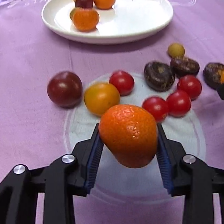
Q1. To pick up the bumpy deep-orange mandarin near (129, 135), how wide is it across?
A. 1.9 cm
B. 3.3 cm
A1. B. 3.3 cm

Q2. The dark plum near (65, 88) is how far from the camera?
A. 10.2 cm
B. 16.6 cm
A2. B. 16.6 cm

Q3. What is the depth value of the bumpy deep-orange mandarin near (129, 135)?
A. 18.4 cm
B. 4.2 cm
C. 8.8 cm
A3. C. 8.8 cm

